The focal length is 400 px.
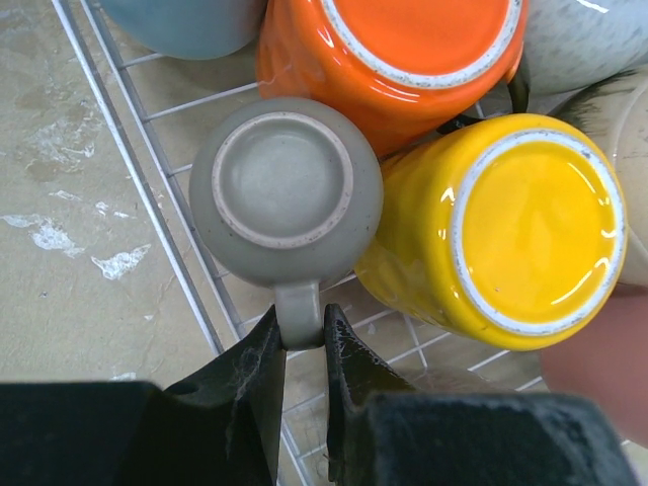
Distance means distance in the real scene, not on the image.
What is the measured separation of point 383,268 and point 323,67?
0.080m

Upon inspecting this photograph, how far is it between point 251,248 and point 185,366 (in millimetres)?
154

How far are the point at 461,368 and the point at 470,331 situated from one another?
6.19 inches

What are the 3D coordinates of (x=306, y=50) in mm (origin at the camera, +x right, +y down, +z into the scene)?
(-7, -60, 119)

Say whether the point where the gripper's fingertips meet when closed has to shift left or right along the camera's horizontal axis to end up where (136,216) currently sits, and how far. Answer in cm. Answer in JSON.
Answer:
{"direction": "left", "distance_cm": 10.1}

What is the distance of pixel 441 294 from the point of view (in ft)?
0.420

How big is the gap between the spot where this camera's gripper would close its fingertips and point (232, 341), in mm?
107

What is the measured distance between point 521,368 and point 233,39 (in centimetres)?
27.9

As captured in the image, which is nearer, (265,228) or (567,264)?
(265,228)

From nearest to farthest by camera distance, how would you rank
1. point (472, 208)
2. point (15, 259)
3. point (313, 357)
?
1. point (313, 357)
2. point (472, 208)
3. point (15, 259)

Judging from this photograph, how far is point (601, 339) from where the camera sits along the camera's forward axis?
0.645ft

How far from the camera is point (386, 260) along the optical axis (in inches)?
6.20

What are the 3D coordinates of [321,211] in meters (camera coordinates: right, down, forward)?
(-0.002, -0.010, 0.111)

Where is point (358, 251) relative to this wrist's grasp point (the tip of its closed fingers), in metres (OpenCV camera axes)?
(0.017, -0.023, -0.026)

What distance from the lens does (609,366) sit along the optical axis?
0.191 meters

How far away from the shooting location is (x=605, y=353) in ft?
0.634

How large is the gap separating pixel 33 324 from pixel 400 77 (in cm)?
22.5

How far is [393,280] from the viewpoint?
0.158 m

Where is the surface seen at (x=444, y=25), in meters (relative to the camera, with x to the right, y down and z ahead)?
(0.036, -0.068, 0.121)

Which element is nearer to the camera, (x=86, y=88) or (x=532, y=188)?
(x=532, y=188)

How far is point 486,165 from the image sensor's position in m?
0.125

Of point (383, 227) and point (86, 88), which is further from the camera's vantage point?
point (86, 88)

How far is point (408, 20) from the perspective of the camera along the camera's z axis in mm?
118

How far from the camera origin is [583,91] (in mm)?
180

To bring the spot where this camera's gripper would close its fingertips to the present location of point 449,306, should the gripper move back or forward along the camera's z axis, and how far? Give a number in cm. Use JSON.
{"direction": "back", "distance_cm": 2.0}

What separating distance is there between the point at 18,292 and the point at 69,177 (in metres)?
0.067

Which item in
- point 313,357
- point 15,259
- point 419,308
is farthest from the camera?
point 15,259
